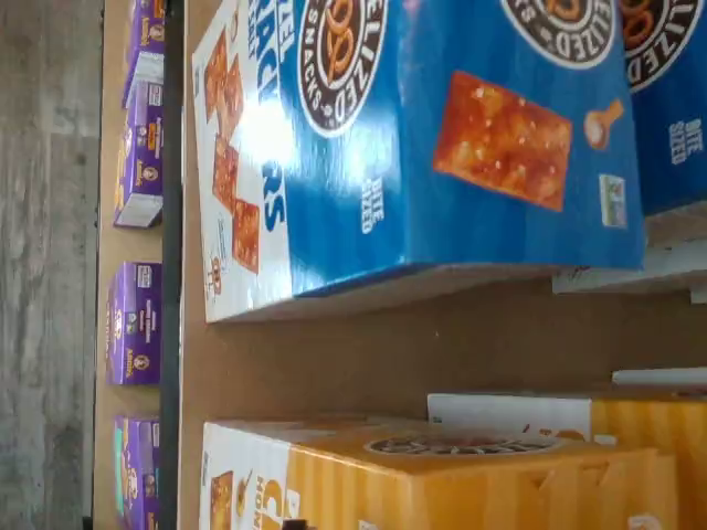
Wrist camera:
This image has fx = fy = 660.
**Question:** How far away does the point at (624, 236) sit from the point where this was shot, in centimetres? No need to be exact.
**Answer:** 17 cm

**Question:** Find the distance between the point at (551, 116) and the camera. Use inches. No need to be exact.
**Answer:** 6 in

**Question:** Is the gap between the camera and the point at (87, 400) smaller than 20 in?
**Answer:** no

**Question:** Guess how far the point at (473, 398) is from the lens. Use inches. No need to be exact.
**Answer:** 13 in

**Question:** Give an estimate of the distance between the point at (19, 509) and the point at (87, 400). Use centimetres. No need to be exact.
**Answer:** 17 cm

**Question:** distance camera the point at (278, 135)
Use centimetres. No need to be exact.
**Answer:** 23 cm

